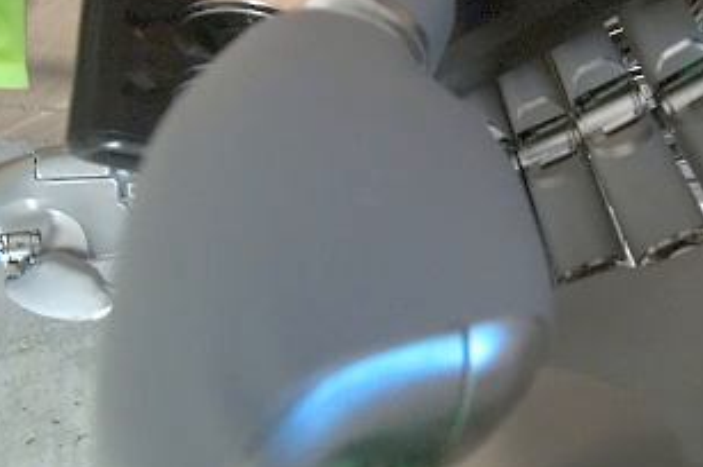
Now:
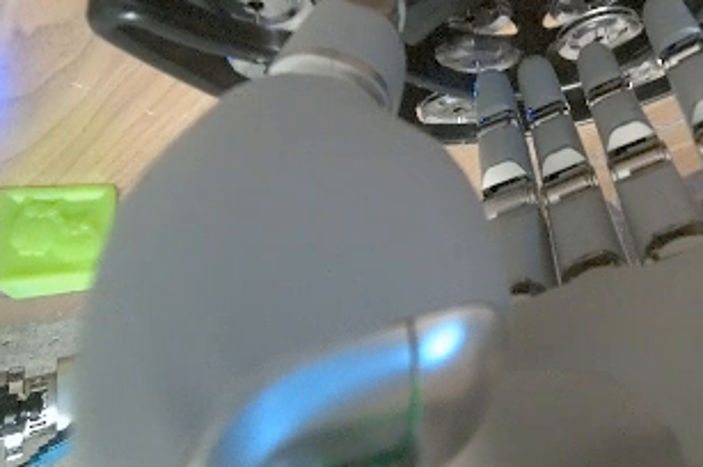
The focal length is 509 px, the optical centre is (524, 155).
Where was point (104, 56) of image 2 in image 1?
out of view
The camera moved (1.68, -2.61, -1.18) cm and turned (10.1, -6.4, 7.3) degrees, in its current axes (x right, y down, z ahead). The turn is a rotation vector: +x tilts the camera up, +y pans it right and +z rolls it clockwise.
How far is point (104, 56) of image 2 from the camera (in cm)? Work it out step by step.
Same point in image 1: out of view, so can't triangulate
Depth ≈ 21.0 cm
